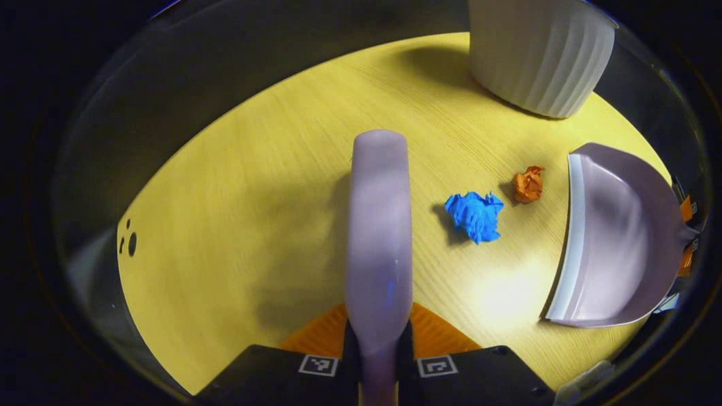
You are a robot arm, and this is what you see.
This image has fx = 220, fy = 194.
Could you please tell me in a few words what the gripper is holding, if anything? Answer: A smooth, pale lilac handle
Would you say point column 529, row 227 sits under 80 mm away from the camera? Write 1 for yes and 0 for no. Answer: 0
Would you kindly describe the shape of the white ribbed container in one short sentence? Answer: It is a rounded tub with ridged sides that narrows towards its base.
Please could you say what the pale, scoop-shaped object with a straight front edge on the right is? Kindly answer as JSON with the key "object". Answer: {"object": "dustpan"}
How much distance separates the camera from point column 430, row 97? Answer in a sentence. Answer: The distance between the camera and point column 430, row 97 comes out to 215 mm.
